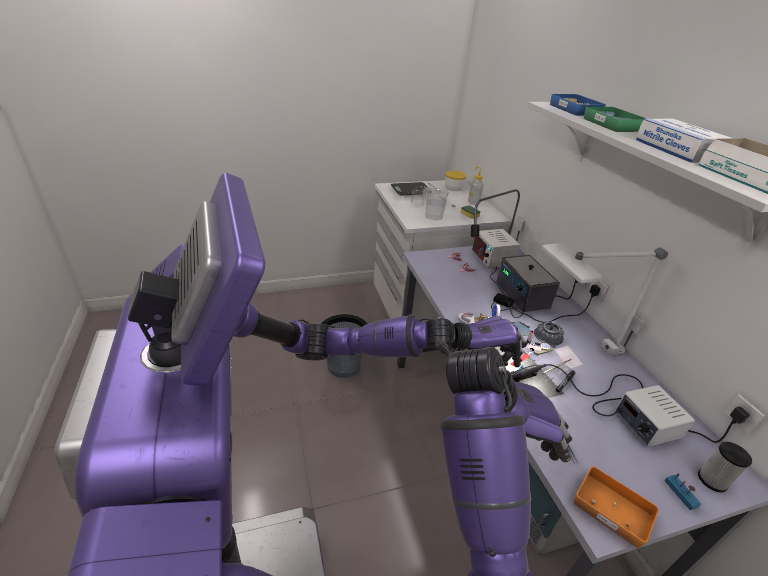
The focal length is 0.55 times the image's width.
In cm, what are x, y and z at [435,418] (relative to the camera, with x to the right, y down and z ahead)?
(28.1, 71.3, 236.8)

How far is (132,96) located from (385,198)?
144.4cm

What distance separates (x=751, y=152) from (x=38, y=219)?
3.118 m

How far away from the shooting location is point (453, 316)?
181.9cm

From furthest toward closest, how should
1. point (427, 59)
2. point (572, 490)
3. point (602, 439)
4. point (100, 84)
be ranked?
point (427, 59)
point (100, 84)
point (602, 439)
point (572, 490)

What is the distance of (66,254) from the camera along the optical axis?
265.5 cm

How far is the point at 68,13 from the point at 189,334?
225.6 cm

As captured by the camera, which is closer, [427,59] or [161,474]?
[161,474]

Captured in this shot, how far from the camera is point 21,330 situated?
2.112 m

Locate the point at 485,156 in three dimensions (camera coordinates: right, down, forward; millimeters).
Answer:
(603, -781, 2576)

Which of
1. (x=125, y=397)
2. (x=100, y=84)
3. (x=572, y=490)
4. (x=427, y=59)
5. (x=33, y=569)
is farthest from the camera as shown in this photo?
(x=427, y=59)

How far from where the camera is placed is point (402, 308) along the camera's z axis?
2.545 m

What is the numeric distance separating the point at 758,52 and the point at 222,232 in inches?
57.71

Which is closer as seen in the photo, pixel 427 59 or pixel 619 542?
pixel 619 542

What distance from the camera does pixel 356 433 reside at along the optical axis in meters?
2.256

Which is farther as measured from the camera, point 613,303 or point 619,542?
point 613,303

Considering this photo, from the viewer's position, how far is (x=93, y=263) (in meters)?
2.733

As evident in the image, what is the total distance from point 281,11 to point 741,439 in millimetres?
2679

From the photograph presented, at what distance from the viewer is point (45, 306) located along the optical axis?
7.777 feet

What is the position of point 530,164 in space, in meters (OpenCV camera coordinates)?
(0.734, -0.619, 2.174)

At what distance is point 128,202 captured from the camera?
2.586 meters

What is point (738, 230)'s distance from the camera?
1.271 m

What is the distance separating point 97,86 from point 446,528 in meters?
2.734
